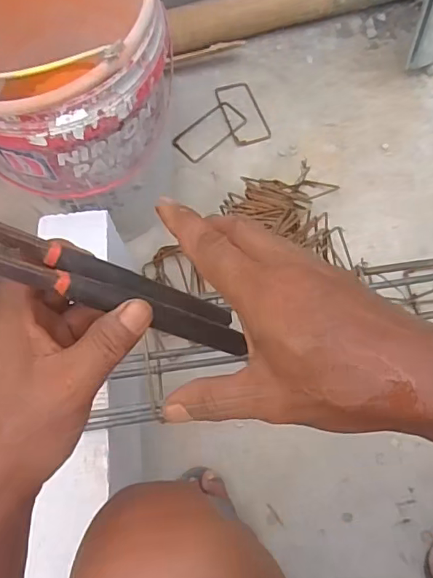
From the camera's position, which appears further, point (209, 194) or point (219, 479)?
point (209, 194)

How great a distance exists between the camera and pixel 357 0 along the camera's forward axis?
1142 mm

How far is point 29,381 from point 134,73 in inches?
19.69

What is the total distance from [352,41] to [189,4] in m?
0.375

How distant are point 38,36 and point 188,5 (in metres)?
0.444

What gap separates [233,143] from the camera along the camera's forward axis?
107.2cm

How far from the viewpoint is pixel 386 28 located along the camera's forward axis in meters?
1.173

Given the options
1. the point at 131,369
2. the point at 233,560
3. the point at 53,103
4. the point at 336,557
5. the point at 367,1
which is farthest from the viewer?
the point at 367,1

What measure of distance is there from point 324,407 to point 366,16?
123.8 centimetres

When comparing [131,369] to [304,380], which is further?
[131,369]

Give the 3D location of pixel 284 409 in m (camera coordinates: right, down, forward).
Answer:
(0.030, 0.053, 0.217)

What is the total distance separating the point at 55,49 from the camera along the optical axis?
821 mm

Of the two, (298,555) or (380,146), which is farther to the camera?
(380,146)

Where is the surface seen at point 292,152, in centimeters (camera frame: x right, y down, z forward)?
(15.9, -28.4, 106.2)

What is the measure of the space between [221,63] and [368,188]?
1.459ft

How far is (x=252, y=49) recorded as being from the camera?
46.06 inches

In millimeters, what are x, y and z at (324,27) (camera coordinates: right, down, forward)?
(257, -616, 1213)

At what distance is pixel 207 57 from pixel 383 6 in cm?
43.4

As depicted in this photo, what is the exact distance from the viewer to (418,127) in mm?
1063

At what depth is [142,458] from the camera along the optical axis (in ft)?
2.650

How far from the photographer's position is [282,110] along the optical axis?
1.107 metres

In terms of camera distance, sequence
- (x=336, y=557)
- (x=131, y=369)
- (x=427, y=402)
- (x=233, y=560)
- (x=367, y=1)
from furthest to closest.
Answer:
(x=367, y=1), (x=336, y=557), (x=131, y=369), (x=233, y=560), (x=427, y=402)

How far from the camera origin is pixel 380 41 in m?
1.164
